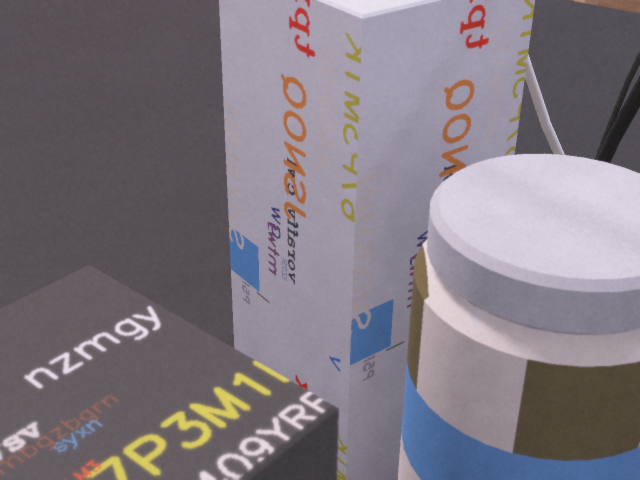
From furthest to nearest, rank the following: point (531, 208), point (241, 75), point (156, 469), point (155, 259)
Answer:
1. point (155, 259)
2. point (241, 75)
3. point (531, 208)
4. point (156, 469)

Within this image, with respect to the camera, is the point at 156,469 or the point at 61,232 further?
the point at 61,232

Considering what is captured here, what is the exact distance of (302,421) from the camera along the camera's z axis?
0.146m

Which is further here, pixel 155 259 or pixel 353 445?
pixel 155 259

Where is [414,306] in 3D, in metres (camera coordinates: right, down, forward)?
(0.024, 0.017, 0.239)

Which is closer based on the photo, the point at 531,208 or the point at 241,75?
the point at 531,208

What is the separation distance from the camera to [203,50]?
0.760 metres

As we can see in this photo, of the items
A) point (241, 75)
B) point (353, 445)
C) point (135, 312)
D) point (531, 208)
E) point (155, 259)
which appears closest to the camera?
point (135, 312)

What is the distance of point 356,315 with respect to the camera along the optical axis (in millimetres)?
289

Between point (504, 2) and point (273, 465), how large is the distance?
0.577 ft

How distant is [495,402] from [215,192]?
0.355m

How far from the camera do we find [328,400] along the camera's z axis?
12.46 inches

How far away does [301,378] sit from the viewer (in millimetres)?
327

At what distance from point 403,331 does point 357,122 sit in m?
0.083

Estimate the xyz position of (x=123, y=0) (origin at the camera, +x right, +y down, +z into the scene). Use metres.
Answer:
(-0.183, -0.223, 0.872)

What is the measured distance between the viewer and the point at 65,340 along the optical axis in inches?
6.40

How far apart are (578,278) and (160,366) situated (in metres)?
0.095

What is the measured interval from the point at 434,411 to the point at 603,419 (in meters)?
0.042

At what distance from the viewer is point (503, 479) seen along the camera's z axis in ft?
0.755

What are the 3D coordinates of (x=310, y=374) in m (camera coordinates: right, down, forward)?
(-0.003, 0.046, 0.321)

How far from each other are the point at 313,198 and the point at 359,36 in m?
0.059

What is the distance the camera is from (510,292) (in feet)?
0.681

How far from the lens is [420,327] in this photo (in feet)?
0.770
